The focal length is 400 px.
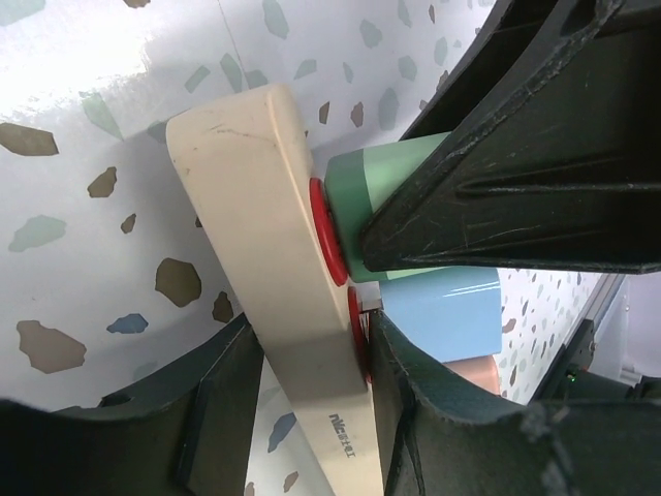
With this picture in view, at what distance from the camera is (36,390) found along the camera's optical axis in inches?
4.52

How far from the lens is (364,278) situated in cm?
13.6

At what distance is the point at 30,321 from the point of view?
11.1 centimetres

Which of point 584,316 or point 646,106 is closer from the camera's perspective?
point 646,106

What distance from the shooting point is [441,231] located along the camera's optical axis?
116 mm

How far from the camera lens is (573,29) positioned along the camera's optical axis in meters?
0.08

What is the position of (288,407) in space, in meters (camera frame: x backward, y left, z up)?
(-0.184, 0.022, -0.072)

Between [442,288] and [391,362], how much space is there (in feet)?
0.18

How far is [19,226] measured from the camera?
0.348 feet

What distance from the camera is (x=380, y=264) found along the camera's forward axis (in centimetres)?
12.4

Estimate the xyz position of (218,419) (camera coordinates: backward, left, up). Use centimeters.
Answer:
(-8.7, 2.6, -3.6)

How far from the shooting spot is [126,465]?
51mm

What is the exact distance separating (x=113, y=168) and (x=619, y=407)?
131 mm

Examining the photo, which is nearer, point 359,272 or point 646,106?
point 646,106

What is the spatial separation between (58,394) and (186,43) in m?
0.12

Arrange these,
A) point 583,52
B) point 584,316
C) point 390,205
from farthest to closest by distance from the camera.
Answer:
1. point 584,316
2. point 390,205
3. point 583,52

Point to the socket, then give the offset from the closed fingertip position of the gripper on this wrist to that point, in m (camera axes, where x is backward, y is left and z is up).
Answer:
(248, 186), offset (0.047, 0.014, 0.041)

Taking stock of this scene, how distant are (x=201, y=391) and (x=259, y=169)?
2.07 inches
